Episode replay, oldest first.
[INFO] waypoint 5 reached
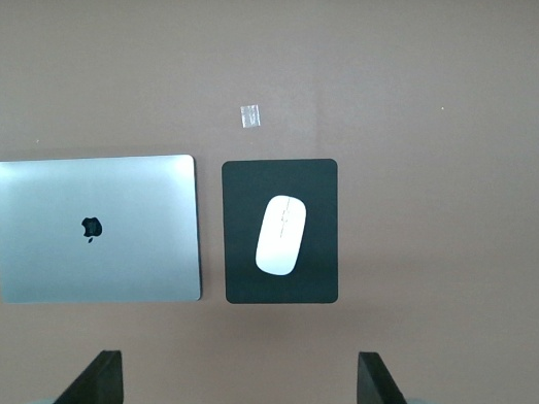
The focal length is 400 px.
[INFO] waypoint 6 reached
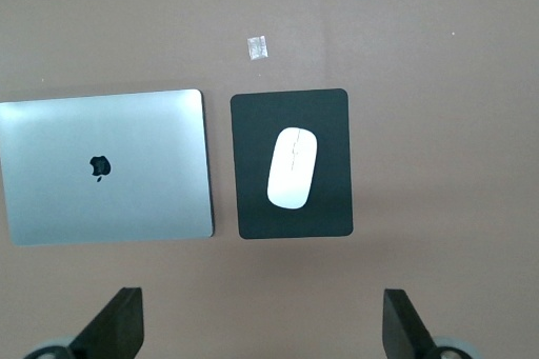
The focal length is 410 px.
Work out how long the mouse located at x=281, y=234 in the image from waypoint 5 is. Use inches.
4.4 inches
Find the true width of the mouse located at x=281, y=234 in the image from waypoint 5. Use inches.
2.3 inches
